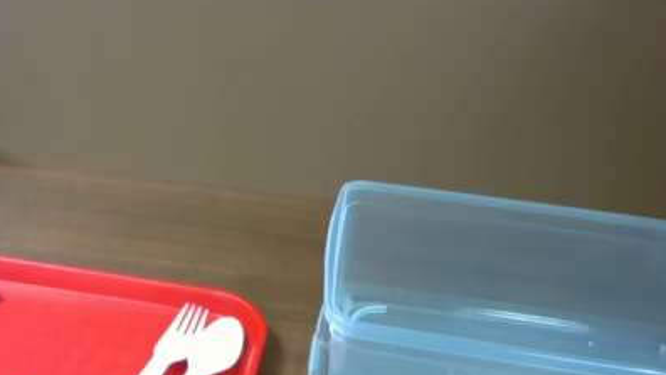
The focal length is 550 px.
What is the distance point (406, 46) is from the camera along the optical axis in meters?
0.545

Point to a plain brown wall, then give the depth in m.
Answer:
(271, 29), 0.545 m

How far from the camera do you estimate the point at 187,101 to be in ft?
1.909

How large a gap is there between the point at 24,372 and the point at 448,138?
0.438m

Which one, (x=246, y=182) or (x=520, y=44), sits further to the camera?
(x=246, y=182)

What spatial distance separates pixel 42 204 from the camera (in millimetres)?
526

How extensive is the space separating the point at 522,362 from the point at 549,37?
15.00 inches

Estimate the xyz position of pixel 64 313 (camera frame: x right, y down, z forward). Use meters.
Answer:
(-0.193, 0.091, 0.377)

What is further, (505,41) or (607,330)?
(505,41)

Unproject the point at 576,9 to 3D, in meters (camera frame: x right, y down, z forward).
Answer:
(0.222, -0.163, 0.520)

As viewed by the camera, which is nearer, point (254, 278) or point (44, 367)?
point (44, 367)

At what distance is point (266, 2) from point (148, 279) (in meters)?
0.291

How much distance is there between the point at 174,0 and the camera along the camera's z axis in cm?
53.9

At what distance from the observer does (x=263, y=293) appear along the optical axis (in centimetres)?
43.6

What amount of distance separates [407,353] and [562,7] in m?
0.402

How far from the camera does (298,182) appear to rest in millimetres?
615

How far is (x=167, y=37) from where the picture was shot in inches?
21.82

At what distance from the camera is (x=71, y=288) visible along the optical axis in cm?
40.3
